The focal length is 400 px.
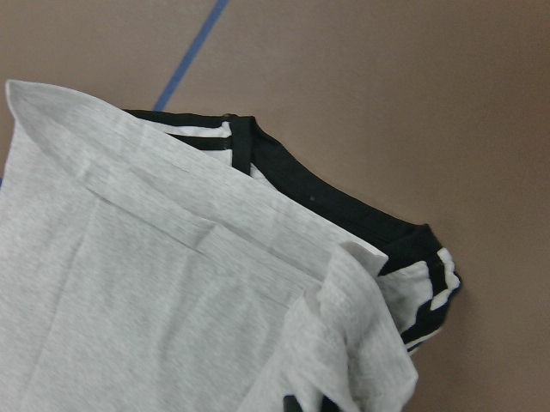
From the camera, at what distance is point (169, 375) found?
0.333 meters

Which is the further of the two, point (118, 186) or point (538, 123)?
point (118, 186)

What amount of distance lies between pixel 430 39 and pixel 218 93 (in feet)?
0.571

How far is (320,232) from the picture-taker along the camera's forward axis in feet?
1.019

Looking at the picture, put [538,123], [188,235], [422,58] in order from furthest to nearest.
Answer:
[188,235] > [422,58] > [538,123]

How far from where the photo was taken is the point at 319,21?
32.6 centimetres

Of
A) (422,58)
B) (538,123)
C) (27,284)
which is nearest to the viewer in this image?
(538,123)

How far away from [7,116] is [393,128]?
1.230 ft

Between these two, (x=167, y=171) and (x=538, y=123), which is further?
(x=167, y=171)

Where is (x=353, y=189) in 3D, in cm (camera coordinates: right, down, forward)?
(6.0, -1.2, 30.7)

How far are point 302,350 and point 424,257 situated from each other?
0.142 metres

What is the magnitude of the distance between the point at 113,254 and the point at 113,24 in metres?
0.215

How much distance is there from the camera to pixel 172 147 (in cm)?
34.9

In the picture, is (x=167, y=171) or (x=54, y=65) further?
(x=54, y=65)

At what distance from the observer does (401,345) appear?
0.202 m

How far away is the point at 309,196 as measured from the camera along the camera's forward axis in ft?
1.032

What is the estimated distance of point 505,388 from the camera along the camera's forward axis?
10.64 inches

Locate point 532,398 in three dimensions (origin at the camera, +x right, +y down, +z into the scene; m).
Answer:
(0.172, 0.131, 0.266)

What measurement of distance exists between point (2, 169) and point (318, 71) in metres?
0.328

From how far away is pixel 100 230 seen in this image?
361mm

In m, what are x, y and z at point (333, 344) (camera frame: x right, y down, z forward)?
(0.027, 0.067, 0.190)

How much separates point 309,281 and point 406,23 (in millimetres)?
214

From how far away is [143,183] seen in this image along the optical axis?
0.354 meters
